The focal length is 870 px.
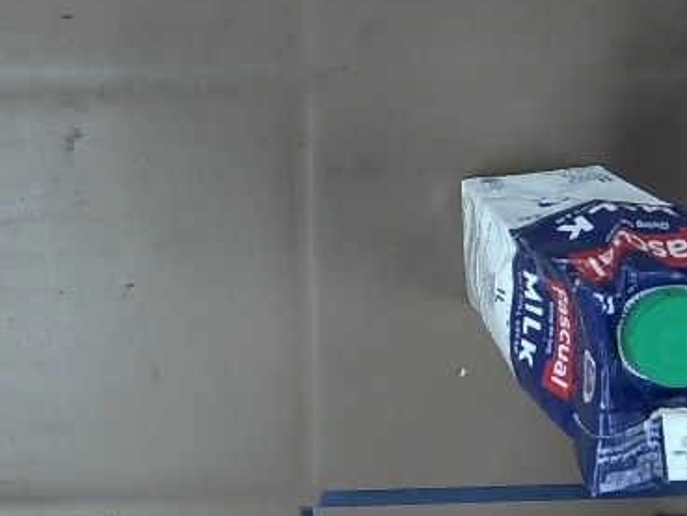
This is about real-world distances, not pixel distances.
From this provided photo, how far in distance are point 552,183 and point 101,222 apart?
231mm

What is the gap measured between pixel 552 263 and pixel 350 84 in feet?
0.572

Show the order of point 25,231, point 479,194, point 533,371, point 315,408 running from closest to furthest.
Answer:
point 533,371 → point 479,194 → point 25,231 → point 315,408

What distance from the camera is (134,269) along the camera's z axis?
1.498ft

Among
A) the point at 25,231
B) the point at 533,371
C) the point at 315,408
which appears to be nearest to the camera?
the point at 533,371

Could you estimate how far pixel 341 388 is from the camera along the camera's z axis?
47.9 cm

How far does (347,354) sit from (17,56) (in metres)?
0.231

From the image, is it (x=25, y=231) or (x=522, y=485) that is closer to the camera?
(x=25, y=231)

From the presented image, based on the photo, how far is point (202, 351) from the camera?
1.541ft

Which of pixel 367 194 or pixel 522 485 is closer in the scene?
pixel 367 194

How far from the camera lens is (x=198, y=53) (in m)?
0.429

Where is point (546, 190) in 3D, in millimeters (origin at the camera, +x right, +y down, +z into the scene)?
(96, -32, 412)

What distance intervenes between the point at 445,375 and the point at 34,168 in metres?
0.246

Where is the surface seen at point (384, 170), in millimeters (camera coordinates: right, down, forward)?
(21, -46, 450)

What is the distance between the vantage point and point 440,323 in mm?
472

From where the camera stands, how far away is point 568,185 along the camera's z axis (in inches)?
16.51

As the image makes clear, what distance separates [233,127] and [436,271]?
0.132 metres

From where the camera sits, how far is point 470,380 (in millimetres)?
482

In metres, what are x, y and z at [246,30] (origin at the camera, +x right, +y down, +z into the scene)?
(-0.048, -0.114, 0.428)

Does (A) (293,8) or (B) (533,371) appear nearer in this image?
(B) (533,371)

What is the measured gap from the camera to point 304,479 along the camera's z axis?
49.2 centimetres

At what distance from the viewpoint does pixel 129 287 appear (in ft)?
1.508
